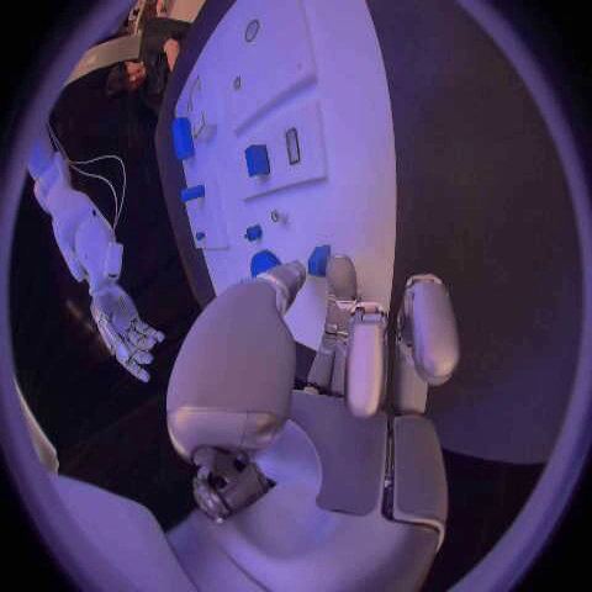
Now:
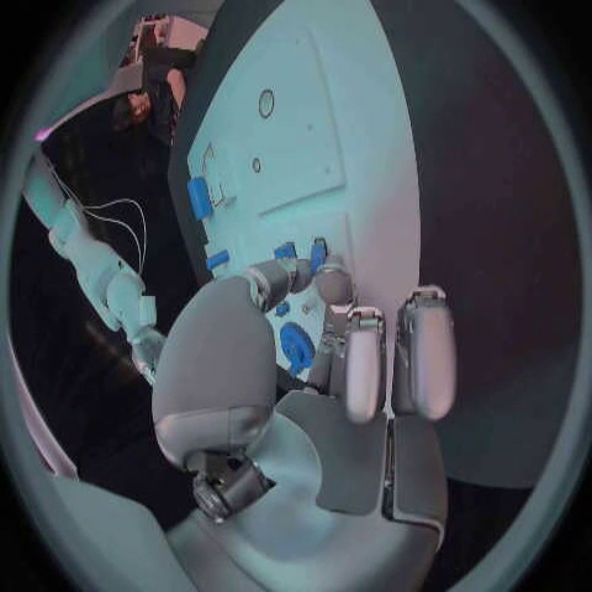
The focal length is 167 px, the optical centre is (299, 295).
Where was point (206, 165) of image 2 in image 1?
[192, 103]
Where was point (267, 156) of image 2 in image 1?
[247, 73]
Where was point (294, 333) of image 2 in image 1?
[263, 259]
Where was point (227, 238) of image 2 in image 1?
[205, 173]
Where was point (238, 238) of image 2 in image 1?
[215, 168]
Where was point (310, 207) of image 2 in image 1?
[284, 109]
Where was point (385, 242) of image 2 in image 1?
[357, 124]
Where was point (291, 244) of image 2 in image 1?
[263, 147]
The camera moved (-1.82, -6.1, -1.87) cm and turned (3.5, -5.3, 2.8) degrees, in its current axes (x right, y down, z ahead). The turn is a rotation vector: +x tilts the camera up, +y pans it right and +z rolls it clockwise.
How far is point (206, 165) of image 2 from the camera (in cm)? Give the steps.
Same point in image 1: (192, 103)
Lens distortion: too large to triangulate
Estimated depth ≈ 19.5 cm
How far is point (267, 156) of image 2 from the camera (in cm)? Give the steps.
Same point in image 1: (247, 73)
Lens distortion: too large to triangulate
Estimated depth ≈ 13.6 cm
